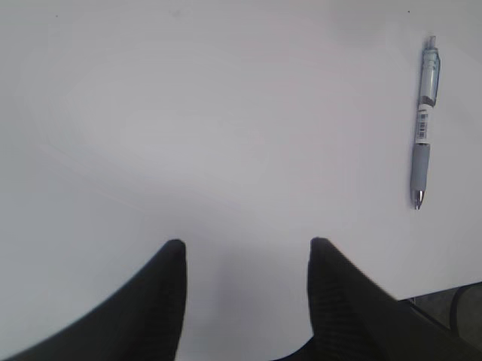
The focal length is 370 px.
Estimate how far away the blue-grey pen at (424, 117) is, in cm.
31.7
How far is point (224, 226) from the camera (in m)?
0.293
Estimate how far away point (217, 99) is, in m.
0.297
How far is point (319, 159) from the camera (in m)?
0.306
